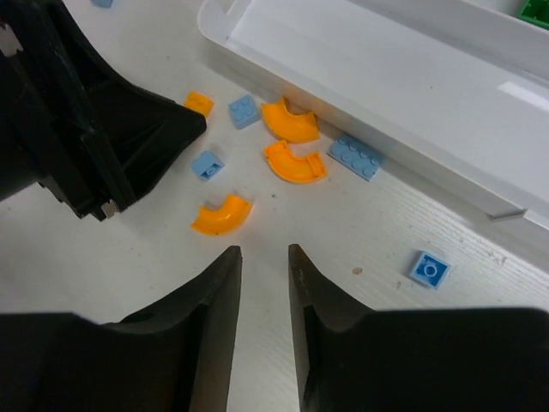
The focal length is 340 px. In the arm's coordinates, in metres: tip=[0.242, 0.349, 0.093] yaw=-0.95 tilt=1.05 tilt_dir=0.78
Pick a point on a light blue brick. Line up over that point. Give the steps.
Light blue brick: at (347, 150)
Going straight down, the gripper lands at: (296, 255)
Offset right in the picture ≈ 0.035 m
Offset up in the picture ≈ 0.062 m
Picture right, in the arm's axes = (cos(yaw), sin(yaw)) = (cos(-0.95), sin(-0.95)) = (0.582, -0.813)
Picture up, in the arm's axes = (-sin(yaw), cos(yaw)) = (0.813, 0.582)
Move = offset right × picture right + offset up × picture up = 0.035 × (0.582, -0.813) + 0.062 × (0.813, 0.582) = (0.071, 0.008) m
New position = tip + move = (0.242, 0.349) + (0.071, 0.008) = (0.313, 0.357) m
Length of the move = √(0.071² + 0.008²) = 0.071 m
Already lined up (within 0.02 m)? 0.071 ≥ 0.02, so no
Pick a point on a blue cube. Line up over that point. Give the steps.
Blue cube: at (430, 270)
Going straight down, the gripper lands at: (296, 255)
Offset right in the picture ≈ 0.076 m
Offset up in the picture ≈ -0.010 m
Picture right, in the arm's axes = (cos(yaw), sin(yaw)) = (cos(-0.95), sin(-0.95)) = (0.582, -0.813)
Picture up, in the arm's axes = (-sin(yaw), cos(yaw)) = (0.813, 0.582)
Move = offset right × picture right + offset up × picture up = 0.076 × (0.582, -0.813) + (-0.010) × (0.813, 0.582) = (0.036, -0.068) m
New position = tip + move = (0.242, 0.349) + (0.036, -0.068) = (0.278, 0.281) m
Length of the move = √(0.036² + (-0.068)²) = 0.077 m
Already lined up (within 0.02 m)? 0.077 ≥ 0.02, so no
